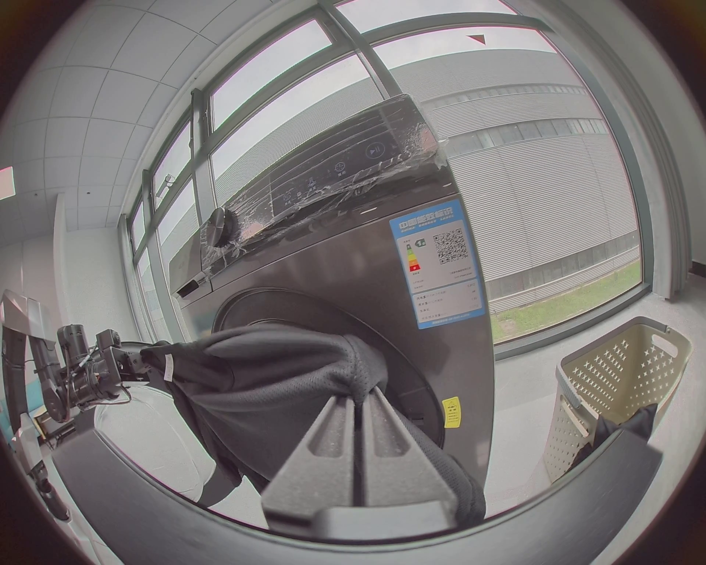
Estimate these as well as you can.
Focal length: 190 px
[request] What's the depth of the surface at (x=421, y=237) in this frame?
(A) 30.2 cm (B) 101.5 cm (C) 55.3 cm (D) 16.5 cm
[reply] D
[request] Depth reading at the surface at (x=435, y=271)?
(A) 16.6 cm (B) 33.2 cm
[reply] A
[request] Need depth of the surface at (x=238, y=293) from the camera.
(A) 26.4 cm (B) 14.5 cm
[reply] A
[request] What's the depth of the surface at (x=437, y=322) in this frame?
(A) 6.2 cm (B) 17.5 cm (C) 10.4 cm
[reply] B
